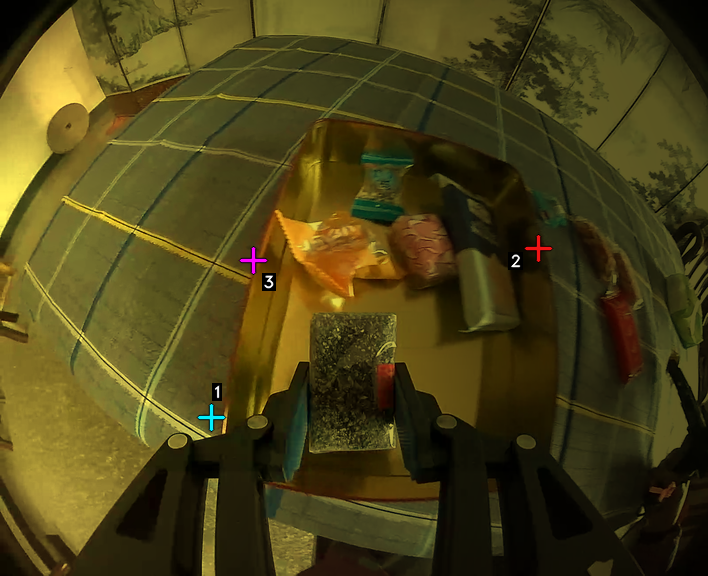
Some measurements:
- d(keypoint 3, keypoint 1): 109 mm.
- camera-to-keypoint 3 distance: 181 mm.
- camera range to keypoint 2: 156 mm.
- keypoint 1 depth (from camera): 142 mm.
